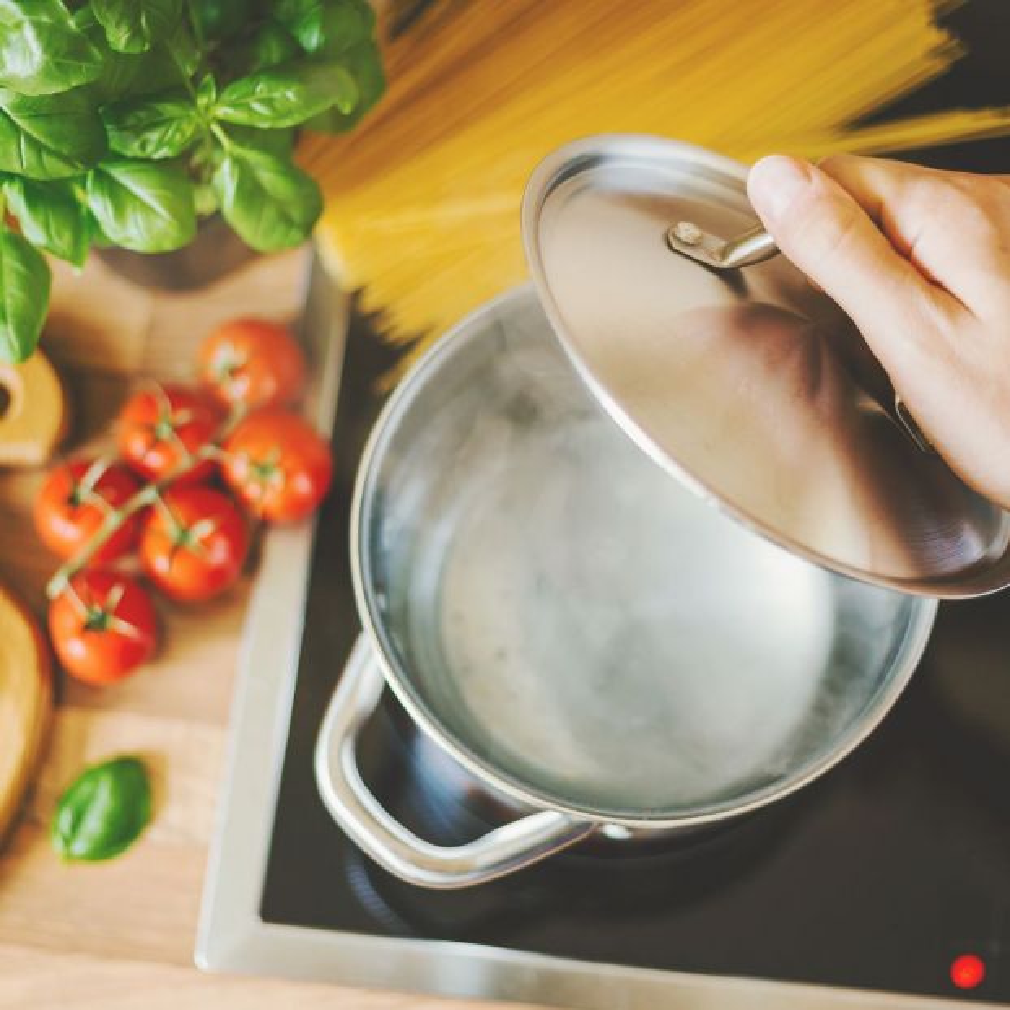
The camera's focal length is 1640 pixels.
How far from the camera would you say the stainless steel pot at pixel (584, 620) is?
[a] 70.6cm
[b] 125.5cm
[a]
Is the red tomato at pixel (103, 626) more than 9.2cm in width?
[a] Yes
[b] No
[b]
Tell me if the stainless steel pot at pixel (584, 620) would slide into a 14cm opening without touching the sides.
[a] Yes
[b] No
[b]
